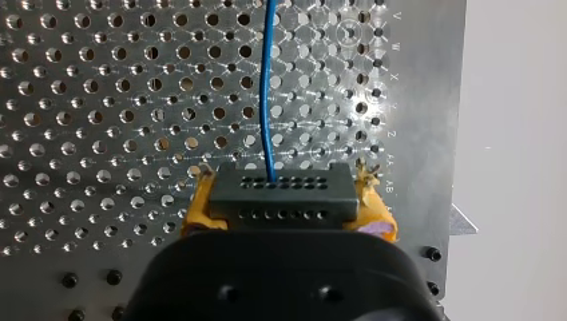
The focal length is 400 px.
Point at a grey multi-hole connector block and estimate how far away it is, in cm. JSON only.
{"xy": [309, 201], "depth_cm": 11.4}
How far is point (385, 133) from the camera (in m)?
0.293
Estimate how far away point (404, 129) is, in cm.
29.4
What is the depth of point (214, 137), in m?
0.279
